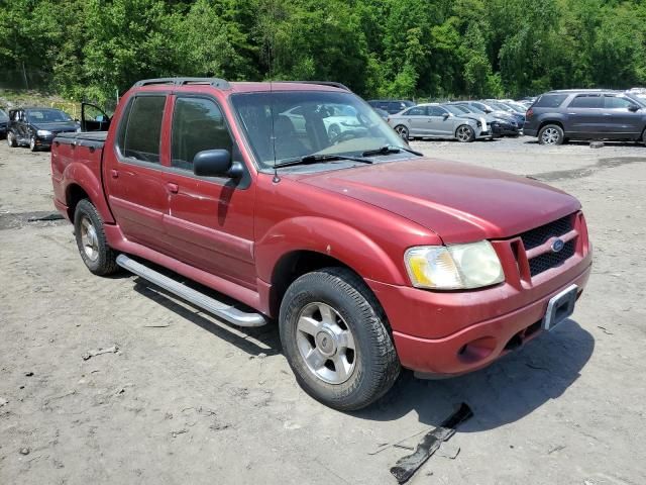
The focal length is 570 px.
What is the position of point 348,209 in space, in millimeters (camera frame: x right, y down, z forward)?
(139, -178, 3061)

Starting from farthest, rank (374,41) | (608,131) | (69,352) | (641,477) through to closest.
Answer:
(374,41) > (608,131) > (69,352) > (641,477)

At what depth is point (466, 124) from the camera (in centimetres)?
2216

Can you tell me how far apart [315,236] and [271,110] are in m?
1.28

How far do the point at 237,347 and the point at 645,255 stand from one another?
4.92m

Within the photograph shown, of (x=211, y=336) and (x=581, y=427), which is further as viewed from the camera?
(x=211, y=336)

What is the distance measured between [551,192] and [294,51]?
52314 mm

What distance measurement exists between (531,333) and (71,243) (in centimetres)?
602

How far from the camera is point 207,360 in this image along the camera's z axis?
4008mm

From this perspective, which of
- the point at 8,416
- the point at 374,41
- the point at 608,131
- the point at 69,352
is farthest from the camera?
the point at 374,41

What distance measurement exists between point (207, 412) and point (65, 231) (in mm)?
5503

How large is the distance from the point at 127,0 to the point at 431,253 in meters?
34.2

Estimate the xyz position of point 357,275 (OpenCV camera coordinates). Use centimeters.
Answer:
(19, 18, 312)

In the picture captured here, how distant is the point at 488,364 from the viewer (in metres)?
2.99

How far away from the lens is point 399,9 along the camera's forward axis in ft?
226

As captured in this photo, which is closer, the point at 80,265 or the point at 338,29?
the point at 80,265

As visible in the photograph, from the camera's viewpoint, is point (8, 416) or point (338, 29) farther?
point (338, 29)

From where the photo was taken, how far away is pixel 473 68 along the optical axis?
74.3m

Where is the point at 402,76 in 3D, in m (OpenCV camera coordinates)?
(9.01, -18.89, 64.31)

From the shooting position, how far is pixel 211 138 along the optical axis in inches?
158

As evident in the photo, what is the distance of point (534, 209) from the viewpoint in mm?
3188

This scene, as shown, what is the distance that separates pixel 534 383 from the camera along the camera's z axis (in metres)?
3.63

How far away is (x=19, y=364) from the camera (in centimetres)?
396
